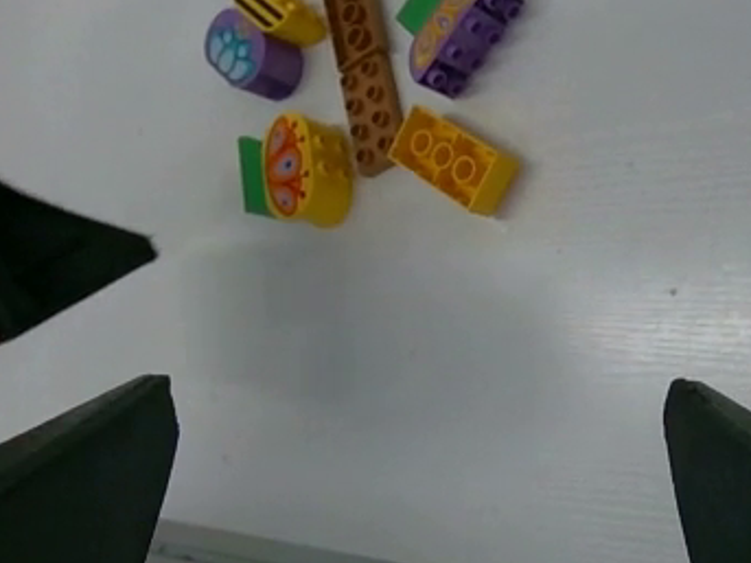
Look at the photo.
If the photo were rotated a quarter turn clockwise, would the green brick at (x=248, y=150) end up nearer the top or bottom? top
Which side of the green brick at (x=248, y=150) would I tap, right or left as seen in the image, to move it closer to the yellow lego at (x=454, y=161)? left
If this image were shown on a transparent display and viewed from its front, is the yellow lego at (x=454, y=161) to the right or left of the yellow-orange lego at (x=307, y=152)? right
